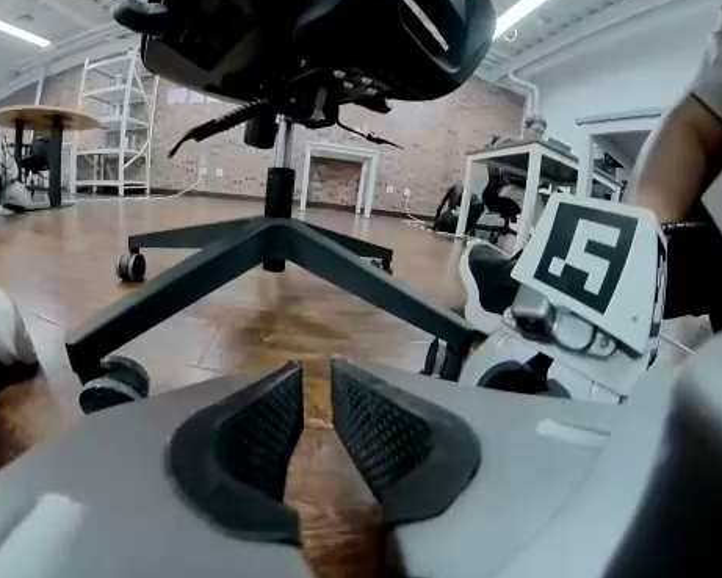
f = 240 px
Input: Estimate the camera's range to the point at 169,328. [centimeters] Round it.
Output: 29 cm
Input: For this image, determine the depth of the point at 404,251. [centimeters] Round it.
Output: 116 cm
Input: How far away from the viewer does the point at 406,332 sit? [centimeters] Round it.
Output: 45 cm
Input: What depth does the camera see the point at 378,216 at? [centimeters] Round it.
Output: 288 cm
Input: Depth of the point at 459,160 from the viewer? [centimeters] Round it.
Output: 323 cm
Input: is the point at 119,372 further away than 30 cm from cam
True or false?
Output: False
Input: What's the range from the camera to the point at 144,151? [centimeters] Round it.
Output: 204 cm
